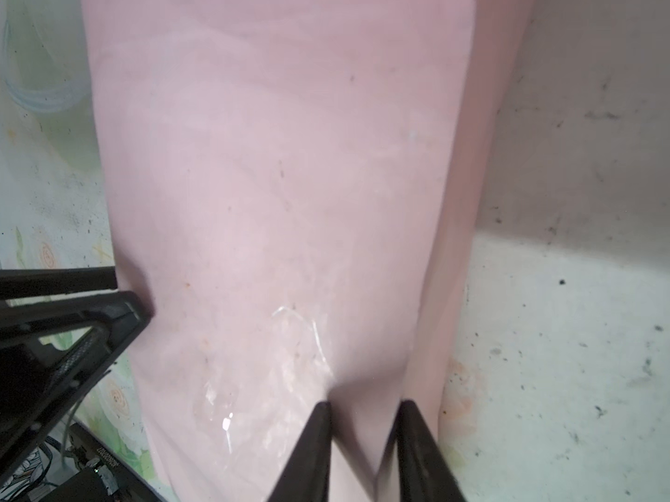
> gap between jaw tips and the pink sheet @ [278, 63]? (Unit: cm)
About 9.2cm.
